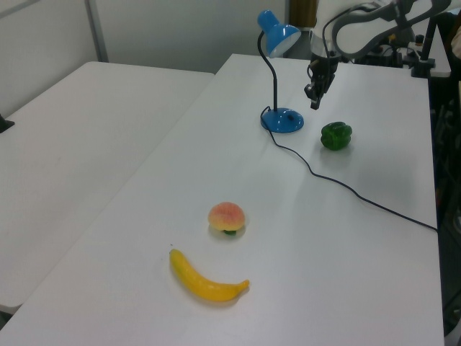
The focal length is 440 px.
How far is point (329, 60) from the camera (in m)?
1.151
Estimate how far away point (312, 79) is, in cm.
120.0
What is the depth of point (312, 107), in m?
1.278
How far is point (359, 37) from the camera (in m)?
0.973
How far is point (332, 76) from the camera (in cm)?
125.9
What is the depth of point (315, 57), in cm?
116.2
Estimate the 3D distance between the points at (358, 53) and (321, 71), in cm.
17.9
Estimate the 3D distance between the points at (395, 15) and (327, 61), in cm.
24.9
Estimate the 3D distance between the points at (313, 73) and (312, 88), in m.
0.039
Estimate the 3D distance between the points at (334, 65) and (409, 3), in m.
0.286
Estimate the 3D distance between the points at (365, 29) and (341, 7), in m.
0.123
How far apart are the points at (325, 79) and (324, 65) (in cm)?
7.2
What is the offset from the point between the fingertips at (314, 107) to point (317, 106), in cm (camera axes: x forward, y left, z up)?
-1.8, -0.5, 0.2
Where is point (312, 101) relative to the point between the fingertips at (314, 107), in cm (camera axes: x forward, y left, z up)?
-2.5, 1.1, 1.5
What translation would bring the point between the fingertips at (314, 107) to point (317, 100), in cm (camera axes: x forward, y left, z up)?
-2.9, -0.3, 1.6
